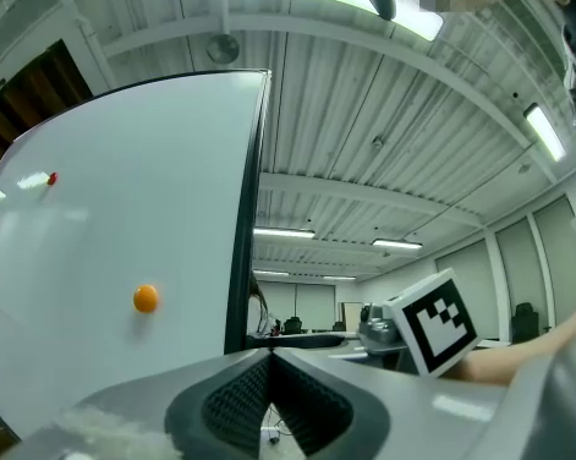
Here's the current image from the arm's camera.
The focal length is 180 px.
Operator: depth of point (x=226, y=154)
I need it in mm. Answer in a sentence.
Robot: From the lens, point (x=226, y=154) is about 249 millimeters away.
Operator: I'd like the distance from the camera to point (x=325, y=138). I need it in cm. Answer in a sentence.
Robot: The estimated depth of point (x=325, y=138) from the camera is 190 centimeters.
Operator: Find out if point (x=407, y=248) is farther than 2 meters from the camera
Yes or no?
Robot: Yes.
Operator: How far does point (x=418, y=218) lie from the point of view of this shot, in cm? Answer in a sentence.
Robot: In camera coordinates, point (x=418, y=218) has a depth of 304 centimeters.
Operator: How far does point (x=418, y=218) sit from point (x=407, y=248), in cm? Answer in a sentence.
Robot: Point (x=418, y=218) lies at a distance from point (x=407, y=248) of about 89 centimeters.
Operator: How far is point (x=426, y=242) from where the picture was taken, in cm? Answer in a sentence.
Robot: Point (x=426, y=242) lies at roughly 361 centimeters from the camera.
